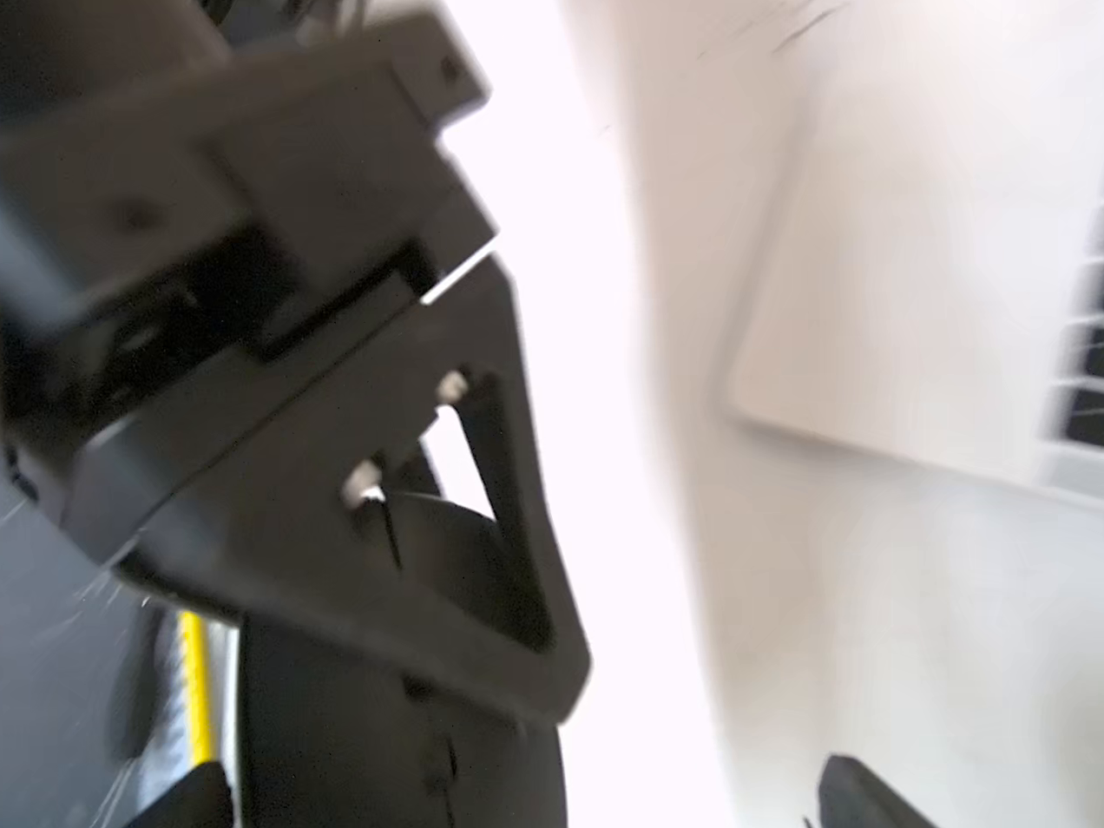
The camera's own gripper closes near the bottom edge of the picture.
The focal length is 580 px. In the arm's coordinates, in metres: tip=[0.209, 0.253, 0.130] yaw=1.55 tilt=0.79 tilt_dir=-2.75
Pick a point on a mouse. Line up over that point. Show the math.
Mouse: pixel (391, 815)
Where the gripper would land: (552, 778)
Offset right in the picture ≈ -0.020 m
Offset up in the picture ≈ -0.002 m
Picture right, in the arm's axes = (cos(yaw), sin(yaw)) = (cos(1.55), sin(1.55)) = (0.021, 1.000)
Picture up, in the arm's axes = (-sin(yaw), cos(yaw)) = (-1.000, 0.021)
Move = offset right × picture right + offset up × picture up = -0.020 × (0.021, 1.000) + (-0.002) × (-1.000, 0.021) = (0.002, -0.020) m
New position = tip + move = (0.209, 0.253) + (0.002, -0.020) = (0.211, 0.233) m
Distance to move = √(0.002² + (-0.020)²) = 0.02010 m
Already lined up (within 0.02 m)? 0.02010 ≥ 0.02, so no
